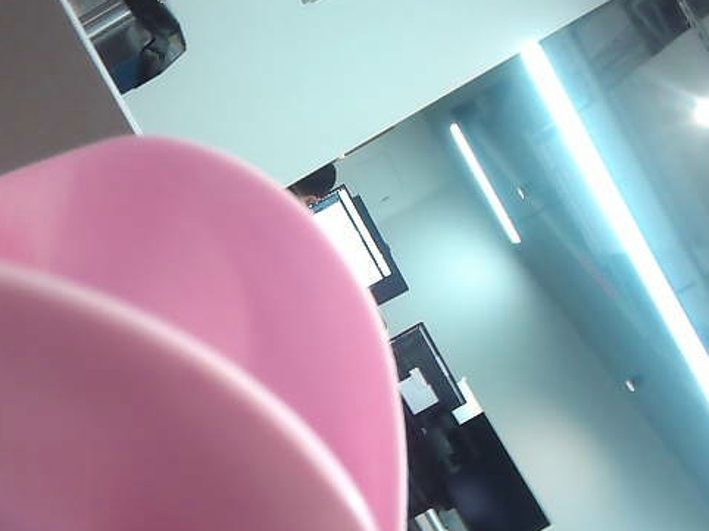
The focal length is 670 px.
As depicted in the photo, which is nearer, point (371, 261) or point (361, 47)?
point (361, 47)

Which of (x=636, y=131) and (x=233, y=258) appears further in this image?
(x=636, y=131)

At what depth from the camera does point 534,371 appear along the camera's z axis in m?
5.164

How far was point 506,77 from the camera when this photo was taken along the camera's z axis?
489.7 centimetres

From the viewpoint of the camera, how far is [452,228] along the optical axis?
18.261 feet

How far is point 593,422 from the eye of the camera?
5.019 m

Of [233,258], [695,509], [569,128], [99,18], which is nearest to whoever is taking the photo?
[233,258]

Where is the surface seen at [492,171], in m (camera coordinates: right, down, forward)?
(1.134, -0.775, 5.565)

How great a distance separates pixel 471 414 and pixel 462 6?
7.172 feet

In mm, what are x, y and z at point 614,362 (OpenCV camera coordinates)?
(1993, 747, 5128)

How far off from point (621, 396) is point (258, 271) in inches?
215.72

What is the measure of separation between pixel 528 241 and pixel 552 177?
676 millimetres

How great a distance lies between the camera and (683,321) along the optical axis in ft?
11.976

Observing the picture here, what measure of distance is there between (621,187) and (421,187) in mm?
1916

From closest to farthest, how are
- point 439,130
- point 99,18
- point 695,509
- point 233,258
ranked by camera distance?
point 233,258
point 99,18
point 695,509
point 439,130

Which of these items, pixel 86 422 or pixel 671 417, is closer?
pixel 86 422

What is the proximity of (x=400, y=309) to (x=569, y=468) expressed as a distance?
173.5cm

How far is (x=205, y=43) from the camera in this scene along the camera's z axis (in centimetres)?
187.5

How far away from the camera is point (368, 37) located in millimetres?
2000

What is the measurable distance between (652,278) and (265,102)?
8.668 feet

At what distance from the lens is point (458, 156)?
227.25 inches

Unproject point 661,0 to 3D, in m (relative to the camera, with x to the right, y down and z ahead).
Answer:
(1.539, -1.326, 3.444)

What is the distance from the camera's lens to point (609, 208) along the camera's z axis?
418.0 centimetres
